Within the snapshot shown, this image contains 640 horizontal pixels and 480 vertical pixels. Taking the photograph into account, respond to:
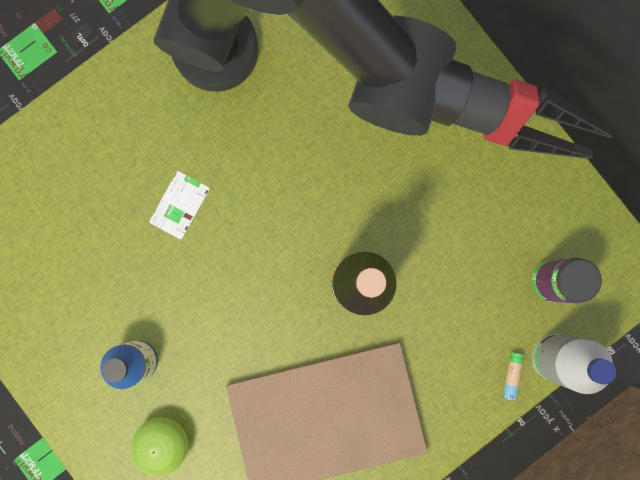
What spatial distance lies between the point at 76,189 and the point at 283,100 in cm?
33.0

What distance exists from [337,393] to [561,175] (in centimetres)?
45.4

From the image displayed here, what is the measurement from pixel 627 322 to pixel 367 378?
0.386m

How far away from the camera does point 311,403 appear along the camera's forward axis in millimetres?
1017

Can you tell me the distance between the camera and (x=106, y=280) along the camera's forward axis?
3.441 ft

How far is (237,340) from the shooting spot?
1043 mm

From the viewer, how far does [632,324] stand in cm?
104.4

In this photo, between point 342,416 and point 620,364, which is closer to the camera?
point 342,416

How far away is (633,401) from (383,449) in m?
0.862

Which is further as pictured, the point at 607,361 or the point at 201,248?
the point at 201,248

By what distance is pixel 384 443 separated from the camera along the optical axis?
1013 mm

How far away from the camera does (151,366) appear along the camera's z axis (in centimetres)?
100.0

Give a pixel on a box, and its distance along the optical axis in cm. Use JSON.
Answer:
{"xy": [327, 417], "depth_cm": 101.5}

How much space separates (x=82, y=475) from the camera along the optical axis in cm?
103.1

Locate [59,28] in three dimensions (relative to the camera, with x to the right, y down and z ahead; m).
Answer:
(-0.635, -0.515, 1.761)

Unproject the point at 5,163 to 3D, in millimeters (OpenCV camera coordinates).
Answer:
(-461, -112, 1060)

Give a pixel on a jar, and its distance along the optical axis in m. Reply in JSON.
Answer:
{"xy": [567, 280], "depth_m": 0.929}

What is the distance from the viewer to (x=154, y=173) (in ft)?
3.474

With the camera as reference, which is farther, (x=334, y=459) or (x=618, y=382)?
(x=618, y=382)
